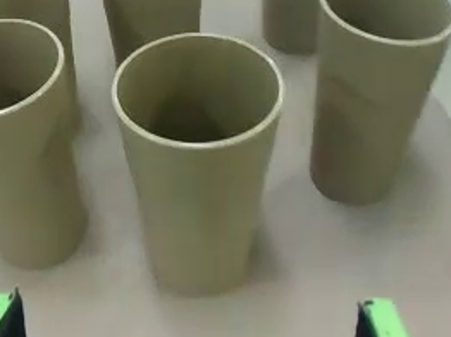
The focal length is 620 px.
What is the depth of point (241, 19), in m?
0.616
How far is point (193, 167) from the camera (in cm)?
28.8
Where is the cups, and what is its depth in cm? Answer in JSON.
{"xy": [197, 162], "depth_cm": 28.5}
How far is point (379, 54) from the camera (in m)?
0.333
